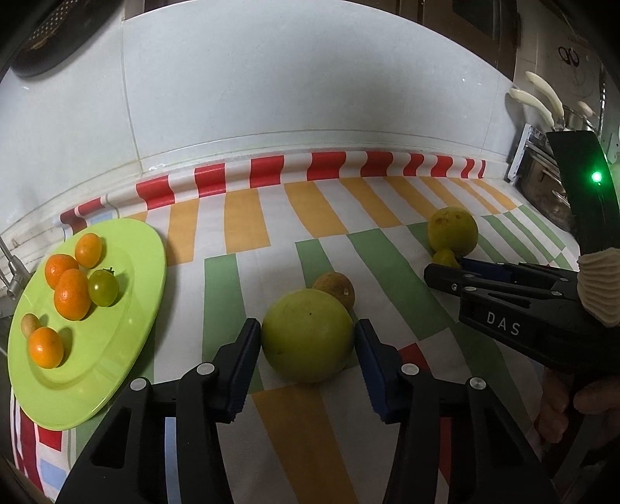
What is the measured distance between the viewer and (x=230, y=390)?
0.067 metres

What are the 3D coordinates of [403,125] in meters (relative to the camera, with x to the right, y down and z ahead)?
(0.142, -0.202, 0.287)

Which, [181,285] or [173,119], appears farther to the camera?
[173,119]

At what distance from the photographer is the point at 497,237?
0.762 feet

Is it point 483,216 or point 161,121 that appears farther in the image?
point 483,216

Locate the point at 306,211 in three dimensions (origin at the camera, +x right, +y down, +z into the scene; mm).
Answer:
(0, -54, 239)

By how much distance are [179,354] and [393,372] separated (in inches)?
4.88

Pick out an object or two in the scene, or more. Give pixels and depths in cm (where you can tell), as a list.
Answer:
- small brown fruit (335, 289)
- green tomato (103, 287): 12.9 cm
- lime-green plate (128, 349): 10.8 cm
- striped cloth (240, 217): 22.9 cm
- pale little fruit (29, 324)
- large green fruit (308, 341): 9.9 cm

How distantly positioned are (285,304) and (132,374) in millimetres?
115

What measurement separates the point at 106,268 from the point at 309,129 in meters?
0.275

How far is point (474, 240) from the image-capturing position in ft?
0.560

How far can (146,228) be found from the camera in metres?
0.184

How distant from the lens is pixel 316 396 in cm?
11.6

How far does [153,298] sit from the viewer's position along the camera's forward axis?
0.134m

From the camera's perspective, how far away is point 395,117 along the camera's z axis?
0.900 ft

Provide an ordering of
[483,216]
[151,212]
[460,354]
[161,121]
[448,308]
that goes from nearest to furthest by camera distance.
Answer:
[460,354] → [448,308] → [161,121] → [151,212] → [483,216]

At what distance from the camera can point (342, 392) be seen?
0.118 meters

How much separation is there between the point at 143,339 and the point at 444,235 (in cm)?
23.3
